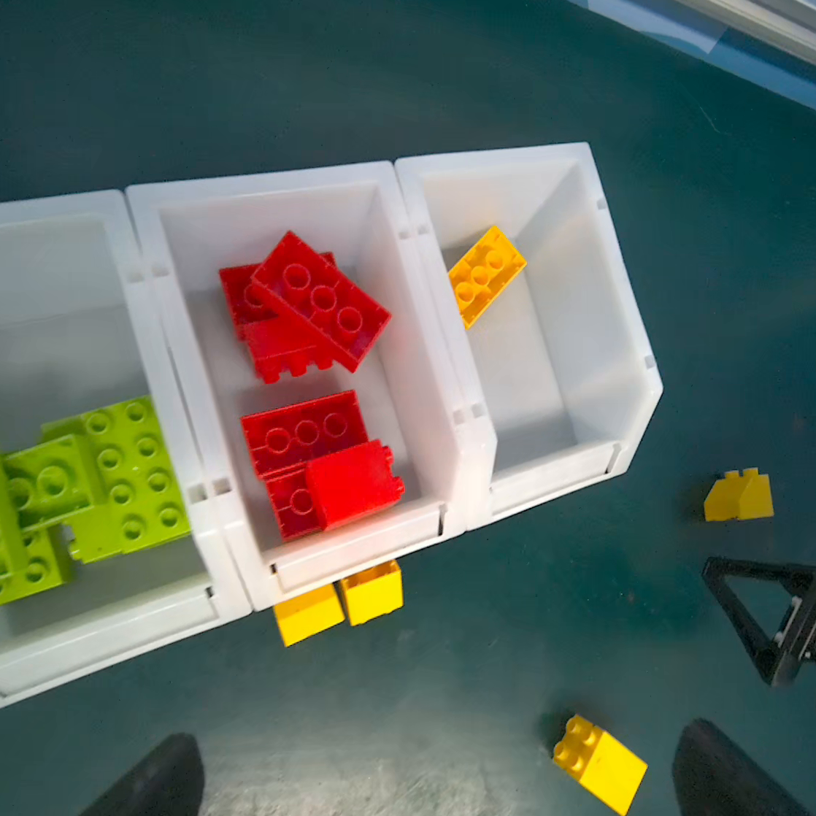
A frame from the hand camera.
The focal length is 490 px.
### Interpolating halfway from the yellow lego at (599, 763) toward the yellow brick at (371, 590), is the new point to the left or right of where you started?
left

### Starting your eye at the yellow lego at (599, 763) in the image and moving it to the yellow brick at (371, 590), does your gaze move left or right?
left

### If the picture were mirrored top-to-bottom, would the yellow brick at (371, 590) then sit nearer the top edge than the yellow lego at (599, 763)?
no

